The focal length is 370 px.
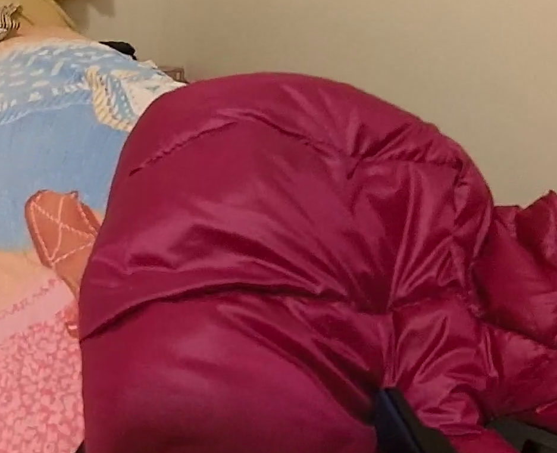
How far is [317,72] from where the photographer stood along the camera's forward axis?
1238 mm

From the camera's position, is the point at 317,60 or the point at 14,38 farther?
the point at 317,60

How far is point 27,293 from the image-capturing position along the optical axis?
164mm

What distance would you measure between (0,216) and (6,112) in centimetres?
24.6

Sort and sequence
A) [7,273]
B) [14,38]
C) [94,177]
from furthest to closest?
[14,38] → [94,177] → [7,273]

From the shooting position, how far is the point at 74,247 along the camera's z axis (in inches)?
7.63

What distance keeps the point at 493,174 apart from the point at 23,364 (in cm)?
110.0

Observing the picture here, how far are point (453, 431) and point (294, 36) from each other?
53.69 inches

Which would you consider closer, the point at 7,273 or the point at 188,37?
the point at 7,273

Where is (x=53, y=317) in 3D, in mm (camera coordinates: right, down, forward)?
(-113, 41, 155)

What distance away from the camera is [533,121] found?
2.524 feet

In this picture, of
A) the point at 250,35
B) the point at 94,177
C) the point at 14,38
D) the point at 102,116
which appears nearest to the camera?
the point at 94,177

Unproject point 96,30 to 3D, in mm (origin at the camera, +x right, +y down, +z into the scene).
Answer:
(-782, -932, 1343)

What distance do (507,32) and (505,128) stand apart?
0.272m

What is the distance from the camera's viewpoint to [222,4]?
4.496 ft

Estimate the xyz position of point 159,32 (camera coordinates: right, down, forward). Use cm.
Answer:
(-54.4, -96.9, 153.7)

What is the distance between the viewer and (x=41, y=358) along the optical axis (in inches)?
5.39

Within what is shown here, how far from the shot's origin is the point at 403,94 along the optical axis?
103.9cm

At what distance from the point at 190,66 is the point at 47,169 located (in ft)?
5.487

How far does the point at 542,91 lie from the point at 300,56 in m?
0.830

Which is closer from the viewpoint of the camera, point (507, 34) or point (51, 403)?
point (51, 403)

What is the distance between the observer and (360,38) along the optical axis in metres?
1.049

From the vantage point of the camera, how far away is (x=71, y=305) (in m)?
0.163
